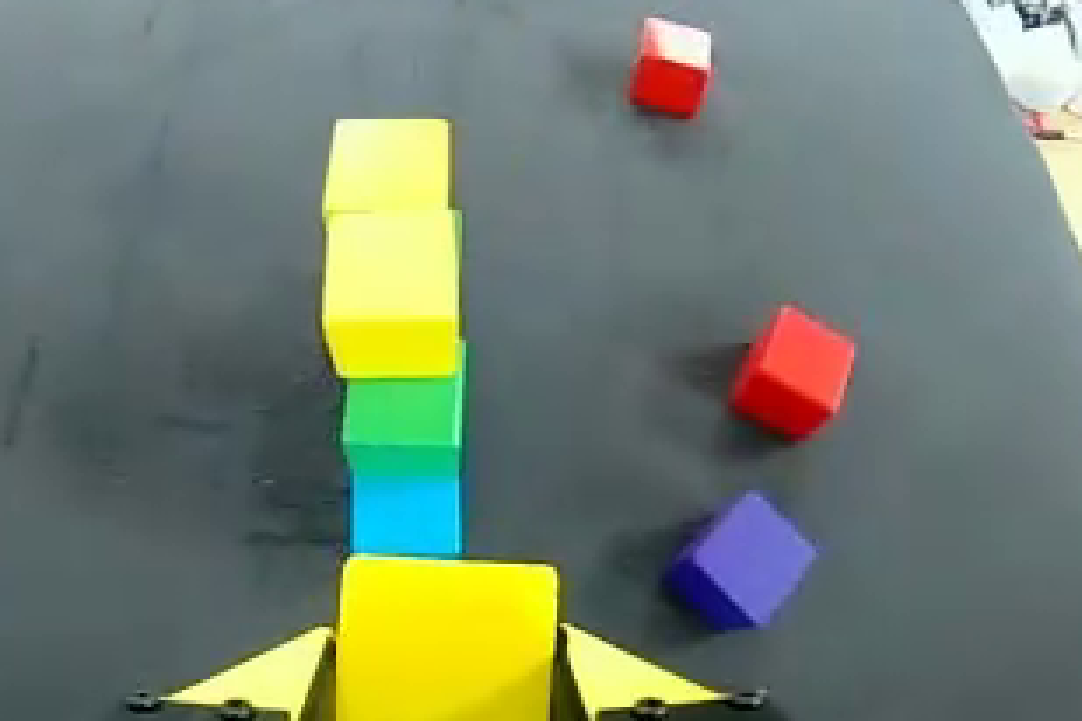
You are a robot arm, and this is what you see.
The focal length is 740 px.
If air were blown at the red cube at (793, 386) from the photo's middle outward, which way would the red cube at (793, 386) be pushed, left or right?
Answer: Right.
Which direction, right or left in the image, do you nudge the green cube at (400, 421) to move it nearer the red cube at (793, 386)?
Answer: Right.
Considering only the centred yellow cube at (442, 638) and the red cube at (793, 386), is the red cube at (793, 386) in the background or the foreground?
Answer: The background.
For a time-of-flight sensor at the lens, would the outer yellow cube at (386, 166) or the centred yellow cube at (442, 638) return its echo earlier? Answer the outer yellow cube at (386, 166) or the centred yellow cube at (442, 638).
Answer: The centred yellow cube.
